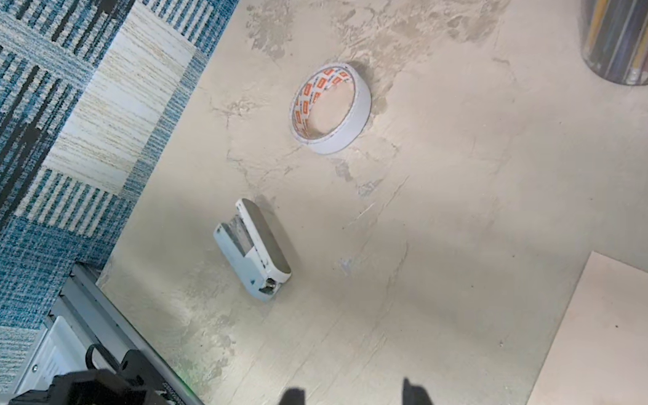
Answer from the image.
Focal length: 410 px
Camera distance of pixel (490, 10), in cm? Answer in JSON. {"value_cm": 37.7}
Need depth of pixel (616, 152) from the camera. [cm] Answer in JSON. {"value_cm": 28.2}
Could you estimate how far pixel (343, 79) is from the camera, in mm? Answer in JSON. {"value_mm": 448}
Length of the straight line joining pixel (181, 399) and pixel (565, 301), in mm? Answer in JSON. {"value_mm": 377}
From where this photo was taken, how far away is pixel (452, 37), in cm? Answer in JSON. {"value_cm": 39.2}
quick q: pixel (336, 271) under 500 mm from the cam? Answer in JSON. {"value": true}
